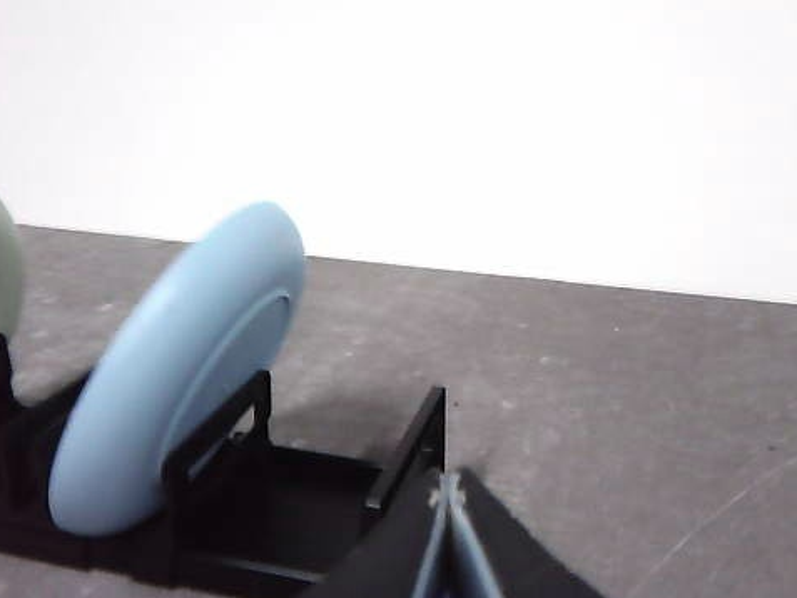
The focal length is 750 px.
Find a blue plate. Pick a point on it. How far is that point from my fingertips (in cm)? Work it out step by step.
Where the fingertips would meet: at (448, 487), depth ≈ 13.4 cm
Blue plate: at (211, 323), depth ≈ 33.5 cm
Forward = object depth − fingertip depth = 33.5 − 13.4 = 20.1 cm
Right of the fingertips ≈ -10.6 cm
Down from the fingertips ≈ -3.4 cm
Straight-line distance = √(forward² + right² + down²) = √(20.1² + (-10.6)² + (-3.4)²) = 23.0 cm
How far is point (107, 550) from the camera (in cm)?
40.5
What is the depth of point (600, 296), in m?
0.78
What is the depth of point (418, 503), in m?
0.11
